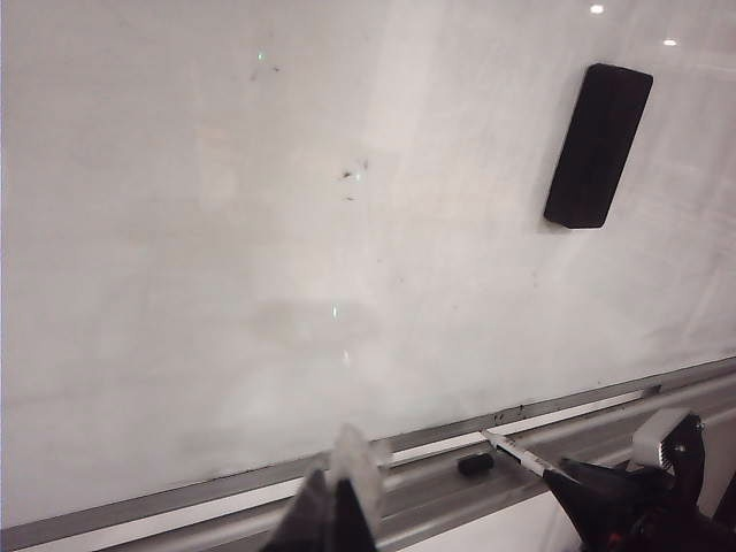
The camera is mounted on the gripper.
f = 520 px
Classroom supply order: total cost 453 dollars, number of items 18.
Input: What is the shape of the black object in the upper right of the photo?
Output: It is an elongated rectangular block.
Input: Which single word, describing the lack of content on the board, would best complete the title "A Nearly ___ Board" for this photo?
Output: Blank
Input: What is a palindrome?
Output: A palindrome is a word or phrase that reads the same forwards and backwards.
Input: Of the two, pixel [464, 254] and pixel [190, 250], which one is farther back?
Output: pixel [464, 254]
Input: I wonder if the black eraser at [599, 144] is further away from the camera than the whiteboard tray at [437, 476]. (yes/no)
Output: no
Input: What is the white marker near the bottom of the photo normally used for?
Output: Writing or drawing
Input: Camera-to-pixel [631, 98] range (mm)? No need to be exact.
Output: 399
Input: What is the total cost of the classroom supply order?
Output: 453 dollars
